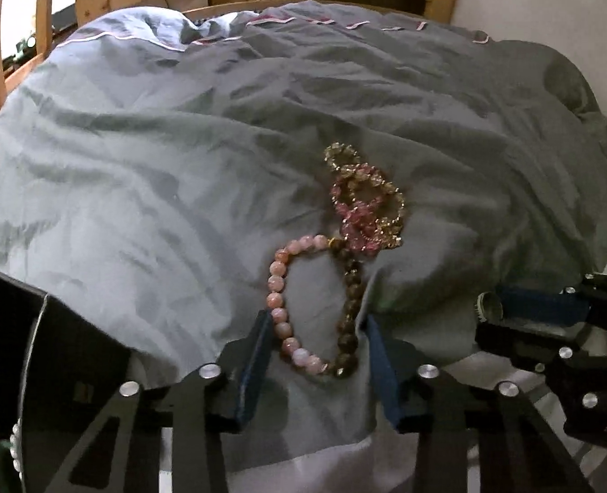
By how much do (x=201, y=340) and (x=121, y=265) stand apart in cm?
6.4

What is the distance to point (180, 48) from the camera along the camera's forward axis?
30.0 cm

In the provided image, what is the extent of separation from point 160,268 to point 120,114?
5.57 inches

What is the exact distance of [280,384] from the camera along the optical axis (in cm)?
10.7

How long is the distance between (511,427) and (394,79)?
314 millimetres

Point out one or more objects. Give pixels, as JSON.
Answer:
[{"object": "beaded bracelet", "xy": [312, 306]}]

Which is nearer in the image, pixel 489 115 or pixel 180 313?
pixel 180 313

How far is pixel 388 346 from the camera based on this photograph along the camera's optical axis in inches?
3.60

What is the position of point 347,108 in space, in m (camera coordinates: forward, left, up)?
(0.207, -0.035, 0.115)

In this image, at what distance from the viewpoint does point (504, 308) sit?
12.6 centimetres

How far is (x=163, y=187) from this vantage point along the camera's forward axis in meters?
0.152

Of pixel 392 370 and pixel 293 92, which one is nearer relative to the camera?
pixel 392 370

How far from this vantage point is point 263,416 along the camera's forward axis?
9.8 centimetres

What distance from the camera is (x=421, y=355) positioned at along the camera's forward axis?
84 millimetres

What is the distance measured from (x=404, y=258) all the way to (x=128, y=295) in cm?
14.6

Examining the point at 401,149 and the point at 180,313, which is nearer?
the point at 180,313

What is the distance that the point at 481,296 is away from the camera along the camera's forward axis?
127 millimetres

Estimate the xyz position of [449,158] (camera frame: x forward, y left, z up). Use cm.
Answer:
(16.0, -9.7, 6.1)
